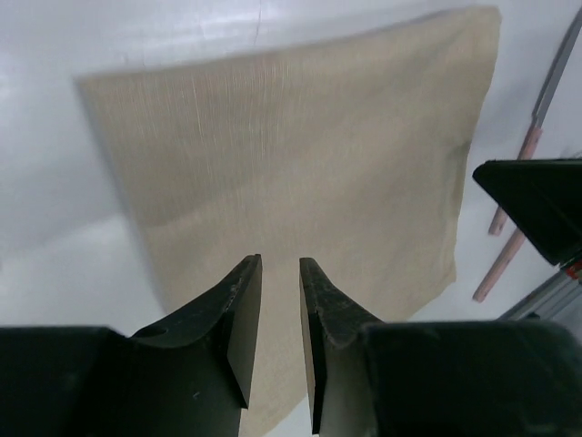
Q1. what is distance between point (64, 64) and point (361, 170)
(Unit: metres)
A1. 0.180

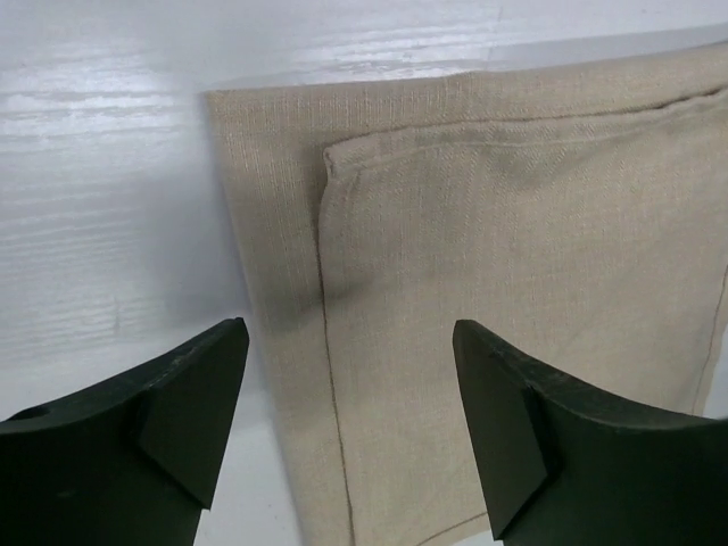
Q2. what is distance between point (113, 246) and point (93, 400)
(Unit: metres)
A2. 0.085

